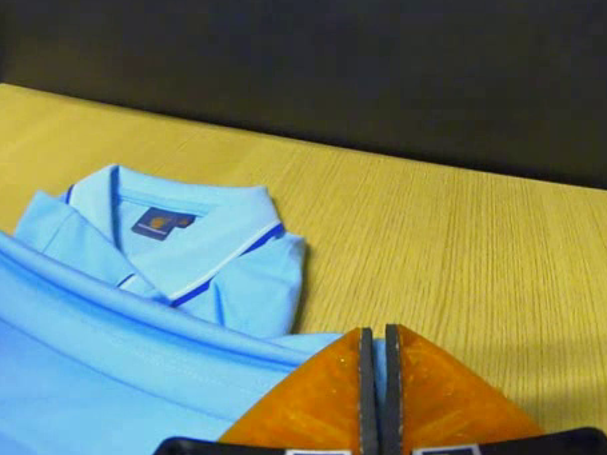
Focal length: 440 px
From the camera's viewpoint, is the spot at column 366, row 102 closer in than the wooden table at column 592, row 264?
No.
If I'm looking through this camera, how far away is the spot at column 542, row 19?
Roughly 22.8 centimetres from the viewpoint.
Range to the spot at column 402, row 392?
Roughly 10.4 centimetres.
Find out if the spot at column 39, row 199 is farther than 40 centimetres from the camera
No.
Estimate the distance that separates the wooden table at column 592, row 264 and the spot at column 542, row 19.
Around 20.4 centimetres.
